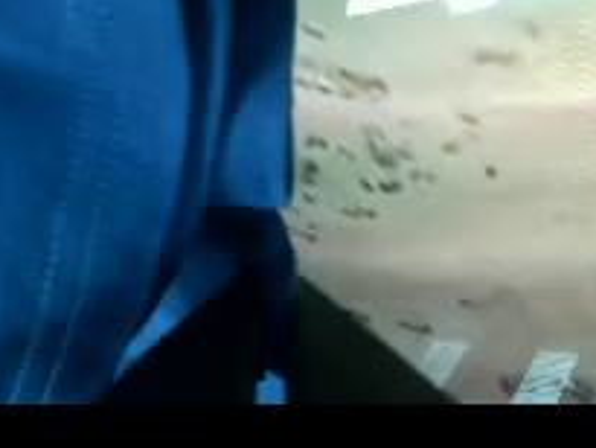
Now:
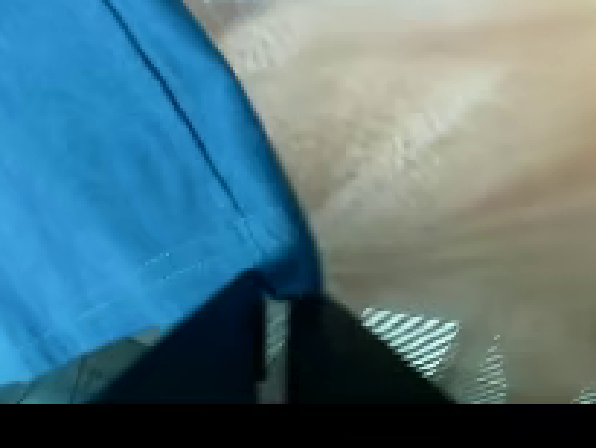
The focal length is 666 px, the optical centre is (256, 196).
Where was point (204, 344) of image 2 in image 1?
on the gripper
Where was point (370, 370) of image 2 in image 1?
on the gripper
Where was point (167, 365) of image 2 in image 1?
on the gripper
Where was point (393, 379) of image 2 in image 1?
on the gripper
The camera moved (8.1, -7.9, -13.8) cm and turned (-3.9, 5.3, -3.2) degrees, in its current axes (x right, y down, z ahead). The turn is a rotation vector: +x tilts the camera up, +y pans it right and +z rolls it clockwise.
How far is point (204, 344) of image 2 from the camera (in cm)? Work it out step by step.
Match in image 1: it moves with the camera, so can't triangulate
Depth by eye ~ 14.3 cm
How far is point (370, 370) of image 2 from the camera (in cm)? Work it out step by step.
Match in image 1: it moves with the camera, so can't triangulate
Depth by eye ~ 13.5 cm
